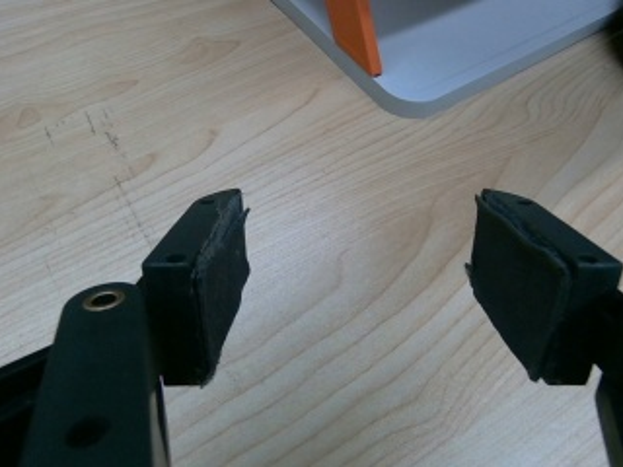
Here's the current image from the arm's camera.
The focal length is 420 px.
**Tell me the distance from the camera to the point at [468, 395].
[a] 0.040 metres [b] 0.159 metres [c] 0.080 metres**
b

**Depth of the point at [549, 199] from the viewer?
[a] 0.208 metres [b] 0.111 metres**
a

**What's the depth of the point at [185, 343] in this frame?
[a] 0.043 metres [b] 0.081 metres [c] 0.150 metres [d] 0.023 metres**
b

